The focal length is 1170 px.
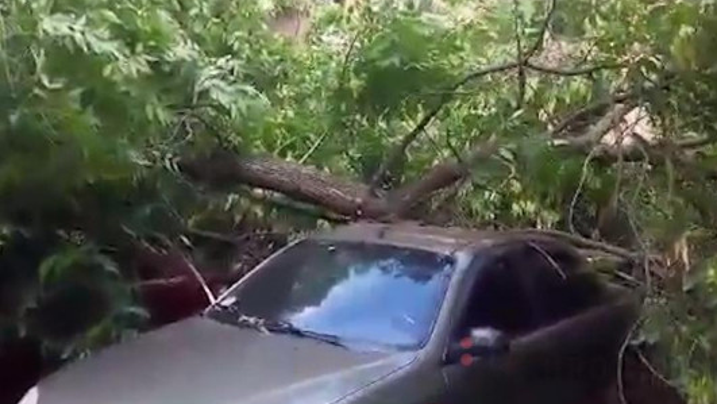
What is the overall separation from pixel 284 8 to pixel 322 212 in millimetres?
2468

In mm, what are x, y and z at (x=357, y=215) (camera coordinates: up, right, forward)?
(-87, -9, 7512)

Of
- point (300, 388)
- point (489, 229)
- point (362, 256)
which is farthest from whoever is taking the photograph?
point (489, 229)

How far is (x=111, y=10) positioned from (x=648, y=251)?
10.1 ft

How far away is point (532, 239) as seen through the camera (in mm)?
6431

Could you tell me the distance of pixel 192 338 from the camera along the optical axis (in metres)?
5.70

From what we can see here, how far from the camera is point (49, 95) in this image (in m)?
5.73

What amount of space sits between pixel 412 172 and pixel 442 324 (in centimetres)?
249

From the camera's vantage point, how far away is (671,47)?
18.0ft

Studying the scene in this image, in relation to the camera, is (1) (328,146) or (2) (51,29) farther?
(1) (328,146)

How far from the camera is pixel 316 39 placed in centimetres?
861

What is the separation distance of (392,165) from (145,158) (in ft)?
5.80

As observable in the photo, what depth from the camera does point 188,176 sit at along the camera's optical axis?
7.39 meters

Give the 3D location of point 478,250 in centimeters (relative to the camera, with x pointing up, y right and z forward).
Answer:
(-25, 61, 594)

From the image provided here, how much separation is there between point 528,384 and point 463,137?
2113 millimetres

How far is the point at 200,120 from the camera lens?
6910 mm

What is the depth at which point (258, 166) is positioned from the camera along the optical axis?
294 inches

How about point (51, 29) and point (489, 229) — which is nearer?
point (51, 29)

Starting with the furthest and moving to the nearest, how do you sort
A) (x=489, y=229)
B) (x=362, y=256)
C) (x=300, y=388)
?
(x=489, y=229) → (x=362, y=256) → (x=300, y=388)

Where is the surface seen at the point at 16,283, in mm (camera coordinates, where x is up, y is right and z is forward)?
(-481, -2027, 6919)

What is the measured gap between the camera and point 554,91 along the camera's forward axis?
23.0 feet

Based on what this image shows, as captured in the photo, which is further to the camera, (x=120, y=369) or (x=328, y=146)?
(x=328, y=146)

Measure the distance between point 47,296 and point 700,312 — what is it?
373 cm
